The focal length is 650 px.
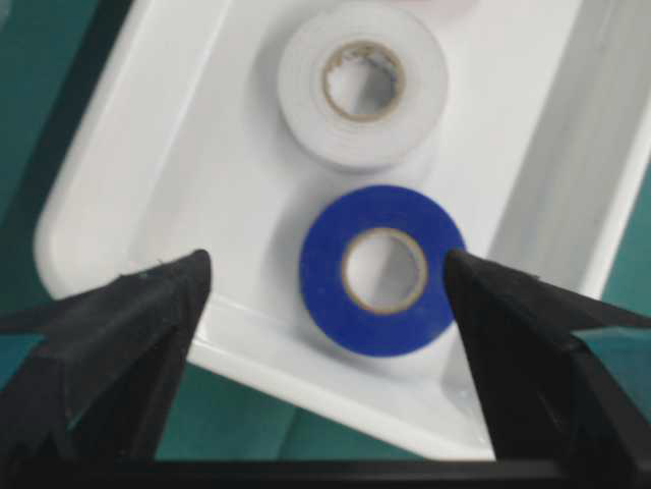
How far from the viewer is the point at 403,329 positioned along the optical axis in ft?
0.93

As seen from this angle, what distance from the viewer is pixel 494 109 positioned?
0.32 m

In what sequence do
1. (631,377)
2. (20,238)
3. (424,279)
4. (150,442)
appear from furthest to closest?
(20,238) > (424,279) > (150,442) > (631,377)

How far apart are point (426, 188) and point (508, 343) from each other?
0.654ft

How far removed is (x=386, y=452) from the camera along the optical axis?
0.999 ft

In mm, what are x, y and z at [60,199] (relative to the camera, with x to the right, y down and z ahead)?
(-106, -17, 270)

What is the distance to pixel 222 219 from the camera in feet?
1.03

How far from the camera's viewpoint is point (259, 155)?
1.036 ft

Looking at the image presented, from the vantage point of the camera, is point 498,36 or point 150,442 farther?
point 498,36

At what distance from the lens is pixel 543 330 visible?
0.11m

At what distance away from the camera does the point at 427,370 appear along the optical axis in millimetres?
304

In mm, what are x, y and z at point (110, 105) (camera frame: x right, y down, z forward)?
(-87, -57, 276)

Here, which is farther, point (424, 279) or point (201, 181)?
point (201, 181)

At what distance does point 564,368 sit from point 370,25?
0.23m

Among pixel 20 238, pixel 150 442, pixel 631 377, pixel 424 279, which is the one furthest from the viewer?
pixel 20 238

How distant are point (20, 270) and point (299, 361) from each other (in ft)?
0.46

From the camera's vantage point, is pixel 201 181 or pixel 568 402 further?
pixel 201 181

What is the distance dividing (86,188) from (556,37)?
0.757 ft

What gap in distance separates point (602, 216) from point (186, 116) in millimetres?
193

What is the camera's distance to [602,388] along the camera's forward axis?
0.09 metres

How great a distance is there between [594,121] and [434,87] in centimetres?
7.5

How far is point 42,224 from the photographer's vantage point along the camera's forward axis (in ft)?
0.89

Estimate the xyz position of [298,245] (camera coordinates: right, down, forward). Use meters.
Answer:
(-0.009, 0.002, 0.311)
